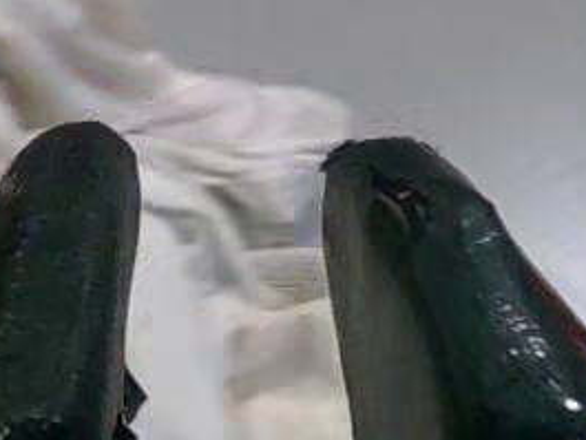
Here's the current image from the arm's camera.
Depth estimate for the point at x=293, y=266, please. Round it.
I'd say 27 cm.

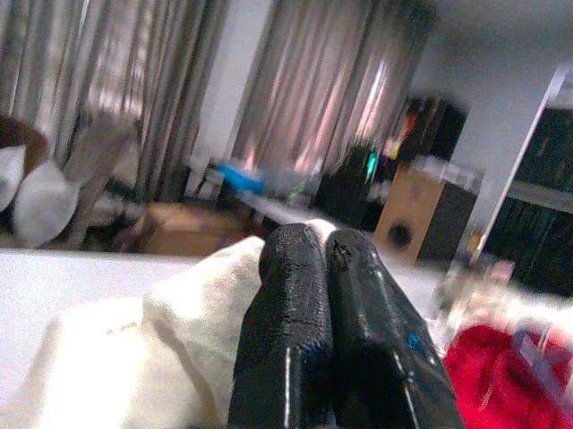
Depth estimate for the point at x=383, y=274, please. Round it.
I'd say 7 cm.

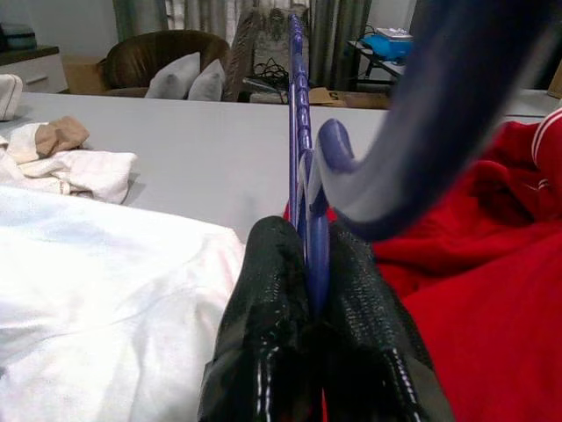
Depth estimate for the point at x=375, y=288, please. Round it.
I'd say 7 cm.

